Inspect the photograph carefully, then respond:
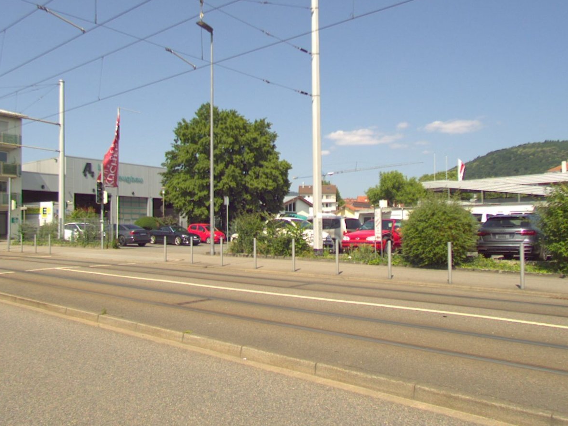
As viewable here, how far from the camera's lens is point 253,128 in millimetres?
42379

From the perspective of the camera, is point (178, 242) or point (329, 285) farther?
point (178, 242)

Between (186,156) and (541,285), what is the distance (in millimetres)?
34206

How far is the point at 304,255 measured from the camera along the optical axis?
673 inches

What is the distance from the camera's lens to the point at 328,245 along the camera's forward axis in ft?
56.6

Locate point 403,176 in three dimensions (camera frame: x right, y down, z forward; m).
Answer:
(18.48, -5.45, 75.83)

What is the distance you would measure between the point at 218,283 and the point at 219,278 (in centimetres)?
98

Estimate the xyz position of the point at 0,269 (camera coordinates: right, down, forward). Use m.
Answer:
(-9.15, 1.77, 14.94)

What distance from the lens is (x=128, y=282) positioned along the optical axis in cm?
1121

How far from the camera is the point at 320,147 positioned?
670 inches

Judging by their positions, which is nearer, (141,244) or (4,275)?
(4,275)

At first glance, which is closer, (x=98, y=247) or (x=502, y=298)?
(x=502, y=298)

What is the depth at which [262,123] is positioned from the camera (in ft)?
150

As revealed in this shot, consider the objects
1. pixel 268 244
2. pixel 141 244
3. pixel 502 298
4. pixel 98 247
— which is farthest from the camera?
pixel 141 244

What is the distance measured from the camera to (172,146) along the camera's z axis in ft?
153

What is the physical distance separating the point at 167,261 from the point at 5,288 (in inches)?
321

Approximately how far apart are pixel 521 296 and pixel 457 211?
15.0 ft

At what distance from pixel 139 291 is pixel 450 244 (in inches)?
332

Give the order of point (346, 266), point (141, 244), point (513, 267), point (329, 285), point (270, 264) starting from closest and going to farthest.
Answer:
1. point (329, 285)
2. point (513, 267)
3. point (346, 266)
4. point (270, 264)
5. point (141, 244)

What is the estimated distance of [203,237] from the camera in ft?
125

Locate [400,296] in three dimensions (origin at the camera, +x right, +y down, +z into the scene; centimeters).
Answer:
(217, 152, 913)

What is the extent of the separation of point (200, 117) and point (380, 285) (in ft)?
120

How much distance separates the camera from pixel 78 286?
34.5ft
